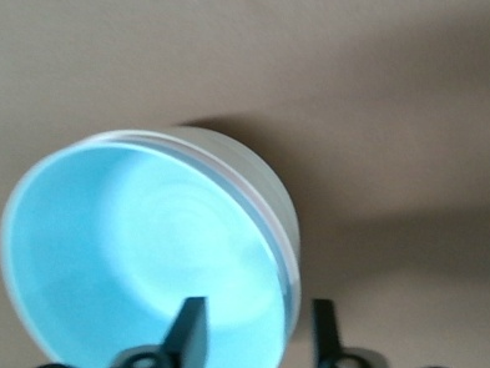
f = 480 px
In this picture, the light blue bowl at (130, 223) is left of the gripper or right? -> Left
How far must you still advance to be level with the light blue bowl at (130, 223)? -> 2.4 inches
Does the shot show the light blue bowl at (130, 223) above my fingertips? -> Yes
